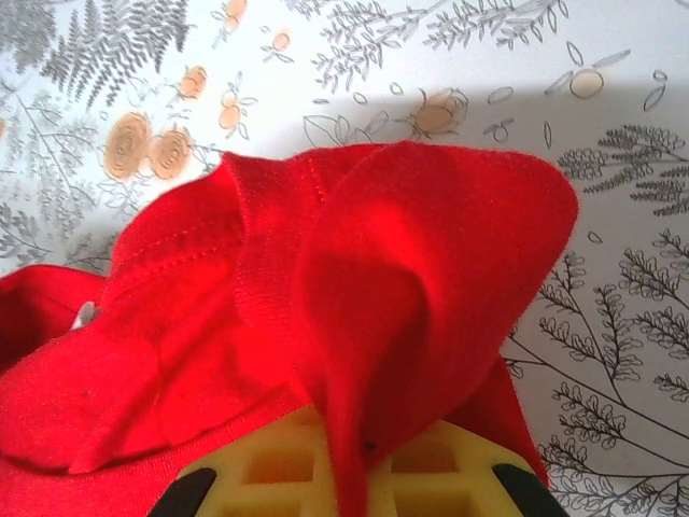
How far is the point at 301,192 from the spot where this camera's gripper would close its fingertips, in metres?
0.053

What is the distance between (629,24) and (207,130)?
0.177m

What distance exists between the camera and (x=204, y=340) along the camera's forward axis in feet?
0.374

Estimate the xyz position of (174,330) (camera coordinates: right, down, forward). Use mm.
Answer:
(-47, 20, 115)

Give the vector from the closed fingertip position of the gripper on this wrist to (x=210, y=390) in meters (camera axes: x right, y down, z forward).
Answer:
(-0.038, 0.000, 0.020)

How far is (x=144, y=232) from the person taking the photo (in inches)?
4.64

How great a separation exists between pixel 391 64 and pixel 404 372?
0.440ft

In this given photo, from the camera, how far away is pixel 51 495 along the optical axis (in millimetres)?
121

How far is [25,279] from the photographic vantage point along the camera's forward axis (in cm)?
16.7

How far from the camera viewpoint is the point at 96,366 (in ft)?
0.393

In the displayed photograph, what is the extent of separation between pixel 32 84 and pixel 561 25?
35.5 centimetres

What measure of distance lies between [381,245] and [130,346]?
8.3 centimetres

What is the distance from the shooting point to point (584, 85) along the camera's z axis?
13.0 centimetres

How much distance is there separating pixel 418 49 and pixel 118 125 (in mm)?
185

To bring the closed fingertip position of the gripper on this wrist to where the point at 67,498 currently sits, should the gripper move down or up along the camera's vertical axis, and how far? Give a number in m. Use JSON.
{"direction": "down", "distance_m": 0.034}

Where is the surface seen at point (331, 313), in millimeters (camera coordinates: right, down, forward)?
(-3, 10, 74)

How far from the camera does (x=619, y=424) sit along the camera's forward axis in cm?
11.3

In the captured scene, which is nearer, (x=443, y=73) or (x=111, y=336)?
(x=111, y=336)

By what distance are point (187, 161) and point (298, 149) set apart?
6.9 centimetres

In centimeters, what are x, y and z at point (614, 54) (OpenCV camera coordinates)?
(8.1, -6.2, 12.7)

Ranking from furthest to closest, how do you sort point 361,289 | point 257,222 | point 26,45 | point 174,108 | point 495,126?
point 26,45
point 174,108
point 495,126
point 257,222
point 361,289

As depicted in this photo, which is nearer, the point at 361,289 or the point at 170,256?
the point at 361,289

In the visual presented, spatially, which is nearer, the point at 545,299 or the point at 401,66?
the point at 545,299

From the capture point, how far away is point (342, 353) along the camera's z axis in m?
0.070

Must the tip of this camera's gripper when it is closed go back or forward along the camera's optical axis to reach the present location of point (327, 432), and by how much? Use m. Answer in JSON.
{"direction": "back", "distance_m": 0.020}

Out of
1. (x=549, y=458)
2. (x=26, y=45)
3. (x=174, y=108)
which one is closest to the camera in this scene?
(x=549, y=458)

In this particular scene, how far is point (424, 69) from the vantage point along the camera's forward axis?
0.515ft
